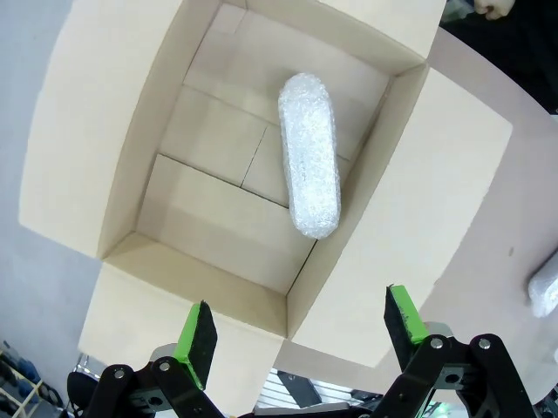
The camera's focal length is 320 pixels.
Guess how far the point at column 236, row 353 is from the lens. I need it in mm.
354 mm or so.
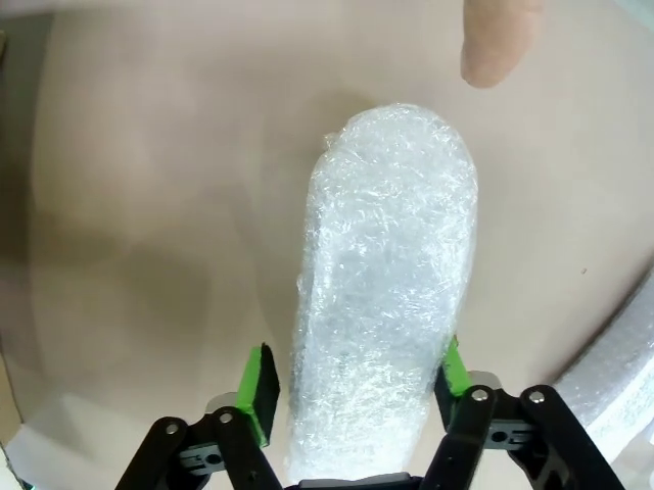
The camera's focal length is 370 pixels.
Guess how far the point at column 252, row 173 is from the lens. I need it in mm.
179 mm or so.
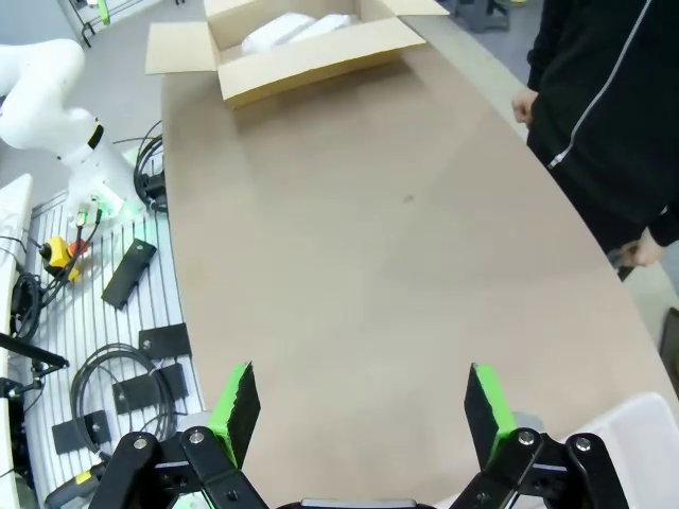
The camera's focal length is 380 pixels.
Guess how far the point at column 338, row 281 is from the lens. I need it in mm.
505 mm or so.
